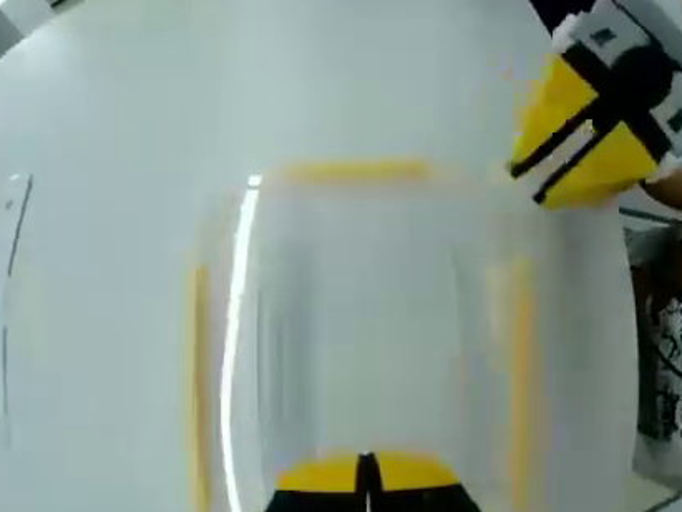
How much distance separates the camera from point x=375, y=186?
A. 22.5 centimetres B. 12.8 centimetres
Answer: A.
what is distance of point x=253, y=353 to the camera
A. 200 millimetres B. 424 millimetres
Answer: A.
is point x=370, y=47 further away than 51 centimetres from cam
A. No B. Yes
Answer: A.
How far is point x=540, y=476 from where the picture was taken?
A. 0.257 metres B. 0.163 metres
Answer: B.
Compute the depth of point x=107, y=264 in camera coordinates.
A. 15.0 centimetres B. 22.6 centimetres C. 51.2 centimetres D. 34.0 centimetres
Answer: B.
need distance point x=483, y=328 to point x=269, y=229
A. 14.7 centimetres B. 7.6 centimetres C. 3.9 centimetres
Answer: A.
